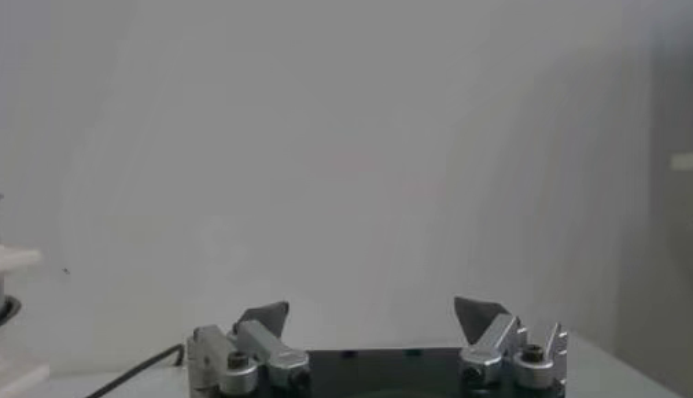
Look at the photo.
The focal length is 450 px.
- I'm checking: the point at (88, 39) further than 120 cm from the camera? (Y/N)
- N
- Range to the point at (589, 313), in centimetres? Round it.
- 59 cm
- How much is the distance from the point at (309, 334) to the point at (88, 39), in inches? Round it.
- 17 in
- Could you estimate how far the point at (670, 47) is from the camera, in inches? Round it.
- 23 in
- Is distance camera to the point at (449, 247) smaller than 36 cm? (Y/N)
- N
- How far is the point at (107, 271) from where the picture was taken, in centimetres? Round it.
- 54 cm
